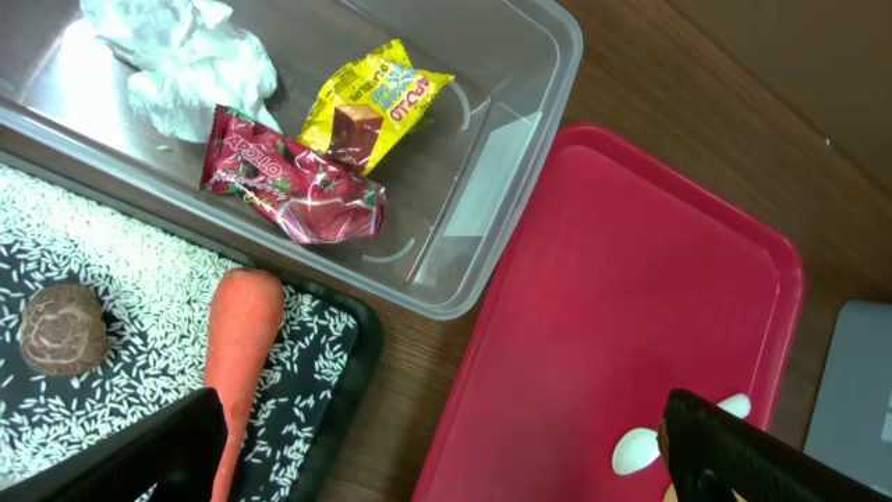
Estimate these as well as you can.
The distance between the lens and the white spoon is 35.7 cm.
The distance between the lens and the yellow wrapper at column 379, row 92 is 27.6 cm.
The distance between the lens and the tissue is 24.5 cm.
The distance between the lens and the red wrapper at column 317, row 200 is 26.1 cm.
Compared with the fingertips, the white spoon sits off to the side by 15.1 cm to the right.
